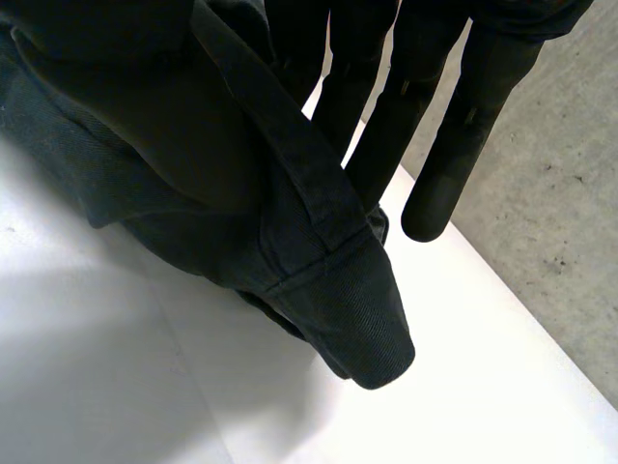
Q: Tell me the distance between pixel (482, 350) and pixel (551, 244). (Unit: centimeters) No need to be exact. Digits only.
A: 27
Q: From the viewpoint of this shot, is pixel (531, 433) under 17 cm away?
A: no
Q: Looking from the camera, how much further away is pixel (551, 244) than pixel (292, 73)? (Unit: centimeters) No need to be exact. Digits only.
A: 39
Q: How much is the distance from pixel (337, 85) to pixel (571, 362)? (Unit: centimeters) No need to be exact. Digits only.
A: 54
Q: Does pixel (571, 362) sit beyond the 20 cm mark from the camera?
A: yes
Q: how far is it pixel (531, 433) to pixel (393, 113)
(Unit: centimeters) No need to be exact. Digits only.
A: 29
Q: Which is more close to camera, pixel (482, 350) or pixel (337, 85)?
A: pixel (337, 85)
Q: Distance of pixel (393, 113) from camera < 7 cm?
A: no
